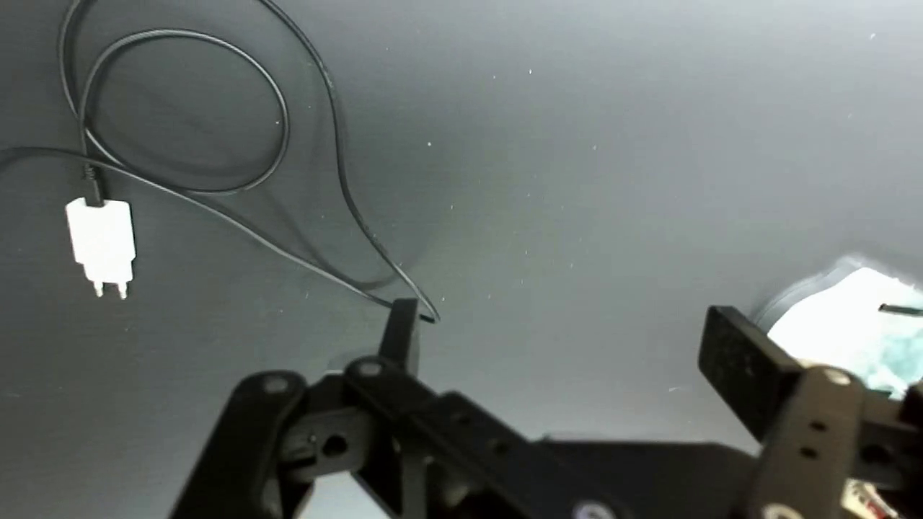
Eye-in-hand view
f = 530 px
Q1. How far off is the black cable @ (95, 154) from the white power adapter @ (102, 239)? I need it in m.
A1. 0.069

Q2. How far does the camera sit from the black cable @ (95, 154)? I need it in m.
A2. 0.410

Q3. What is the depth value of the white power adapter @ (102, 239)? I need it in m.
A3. 0.430

